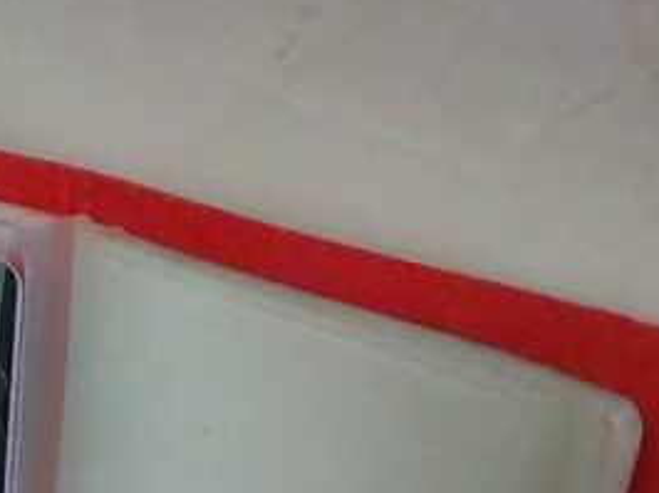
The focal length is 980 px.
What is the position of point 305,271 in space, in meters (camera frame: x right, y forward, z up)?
(-0.003, 0.115, -0.003)

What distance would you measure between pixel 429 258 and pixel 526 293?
0.01m

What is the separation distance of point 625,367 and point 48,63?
0.270ft

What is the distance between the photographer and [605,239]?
10.0 cm

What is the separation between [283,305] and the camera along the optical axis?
11.0 centimetres

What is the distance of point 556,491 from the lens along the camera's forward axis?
102 millimetres

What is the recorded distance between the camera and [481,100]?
105 mm

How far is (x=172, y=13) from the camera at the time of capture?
0.396 feet

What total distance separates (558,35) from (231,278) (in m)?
0.04

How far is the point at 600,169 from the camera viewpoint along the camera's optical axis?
0.10 meters

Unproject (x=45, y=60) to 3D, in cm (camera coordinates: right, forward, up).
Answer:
(-3.7, 13.0, 2.4)

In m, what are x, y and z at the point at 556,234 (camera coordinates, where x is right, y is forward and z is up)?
(0.024, 0.103, 0.001)

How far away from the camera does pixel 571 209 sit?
102 millimetres

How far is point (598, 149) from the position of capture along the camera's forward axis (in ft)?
0.33

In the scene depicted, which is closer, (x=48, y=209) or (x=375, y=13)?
(x=375, y=13)

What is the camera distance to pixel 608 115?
0.10 meters

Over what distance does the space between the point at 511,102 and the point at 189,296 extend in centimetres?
4.3

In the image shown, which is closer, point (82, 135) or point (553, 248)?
point (553, 248)

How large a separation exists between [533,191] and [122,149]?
0.05 m
